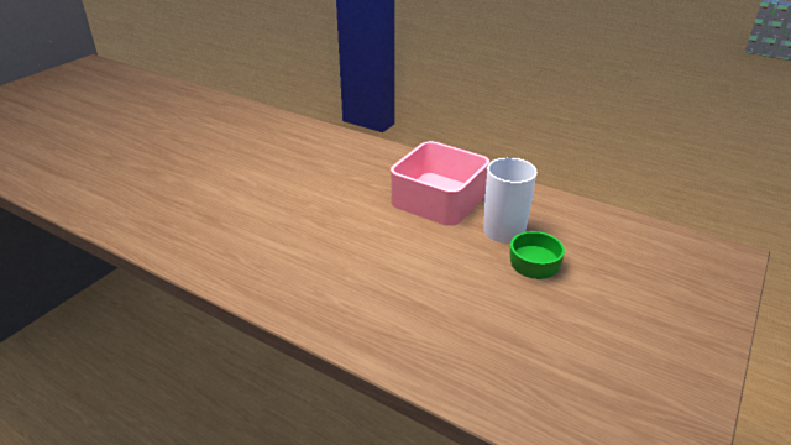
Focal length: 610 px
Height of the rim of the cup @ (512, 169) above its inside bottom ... 10 centimetres
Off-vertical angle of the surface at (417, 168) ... 1 deg
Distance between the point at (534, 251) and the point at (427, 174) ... 27 centimetres
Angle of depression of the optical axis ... 35 deg
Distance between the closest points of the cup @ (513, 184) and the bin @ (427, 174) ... 3 centimetres
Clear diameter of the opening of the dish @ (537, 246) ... 7 centimetres
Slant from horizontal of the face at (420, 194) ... 90 deg
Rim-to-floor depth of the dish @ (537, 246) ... 2 centimetres
